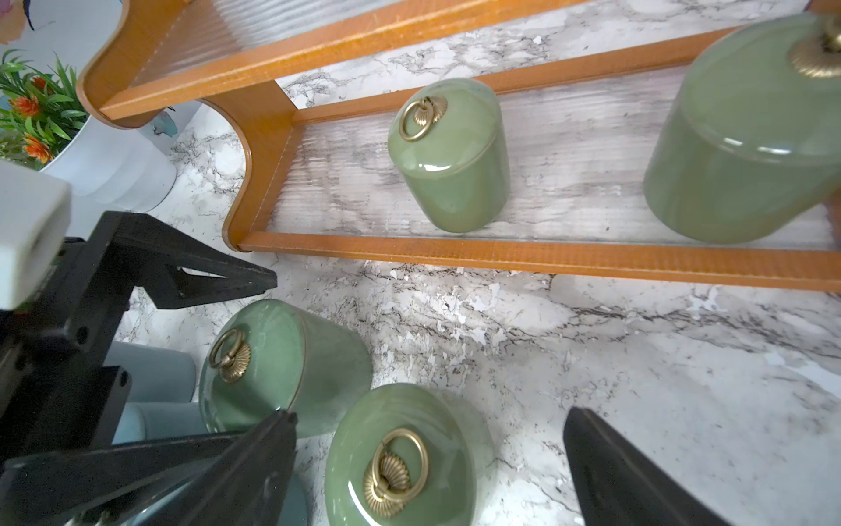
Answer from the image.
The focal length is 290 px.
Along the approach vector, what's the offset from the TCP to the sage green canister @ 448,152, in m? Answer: Roughly 0.114 metres
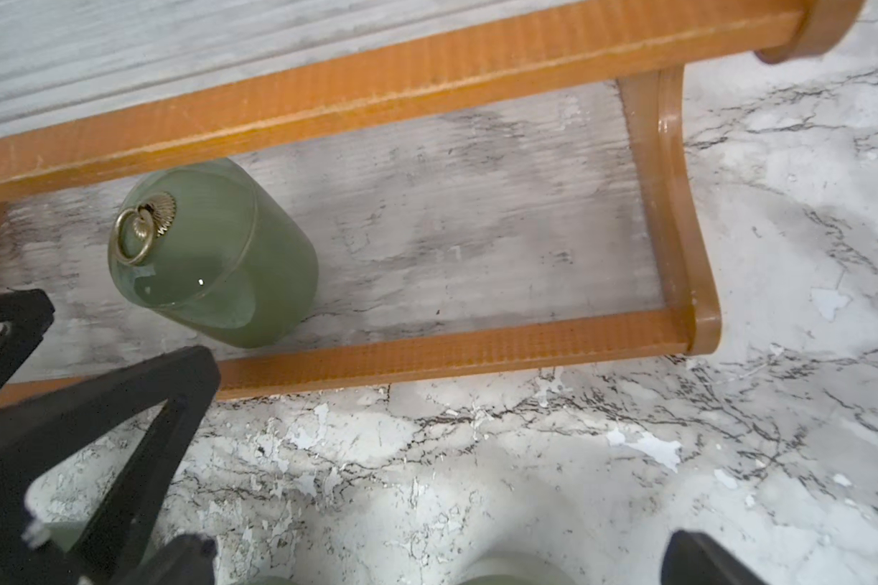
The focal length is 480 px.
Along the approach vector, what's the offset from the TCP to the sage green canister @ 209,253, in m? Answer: Roughly 0.125 metres
